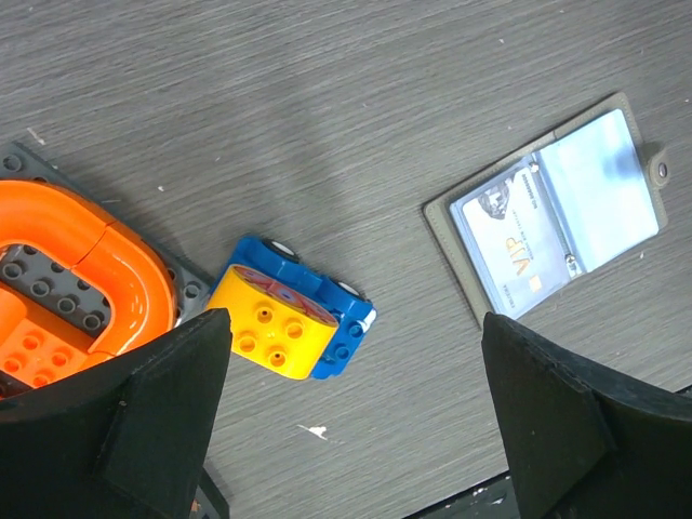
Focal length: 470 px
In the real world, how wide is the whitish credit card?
Somewhere near 6.4 cm.
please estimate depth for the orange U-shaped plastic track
Estimated at 23.3 cm.
